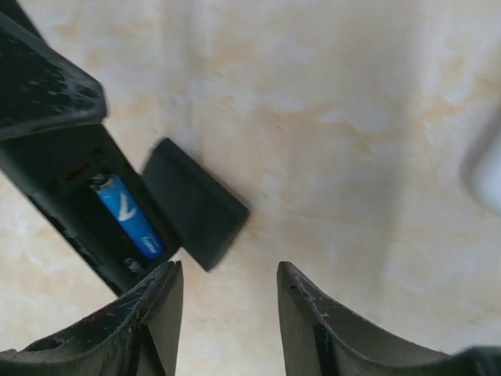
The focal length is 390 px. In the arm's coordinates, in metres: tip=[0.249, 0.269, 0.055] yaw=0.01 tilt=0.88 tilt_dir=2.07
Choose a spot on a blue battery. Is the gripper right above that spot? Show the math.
Blue battery: pixel (108, 186)
Going straight down, the gripper lands at: (268, 251)
Gap right in the image ≈ -0.044 m
Gap up in the image ≈ 0.031 m
Image right, in the arm's axes = (cos(yaw), sin(yaw)) = (cos(0.01), sin(0.01)) = (1.000, 0.010)
Image up, in the arm's axes = (-sin(yaw), cos(yaw)) = (-0.010, 1.000)
Move = gap right · image right + gap up · image up = -0.044 · (1.000, 0.010) + 0.031 · (-0.010, 1.000) = (-0.044, 0.031) m
Target = tip + move = (0.249, 0.269) + (-0.044, 0.031) = (0.205, 0.300) m
Distance to move = √((-0.044)² + 0.031²) = 0.054 m
Lined up (within 0.02 m)? 0.054 ≥ 0.02, so no
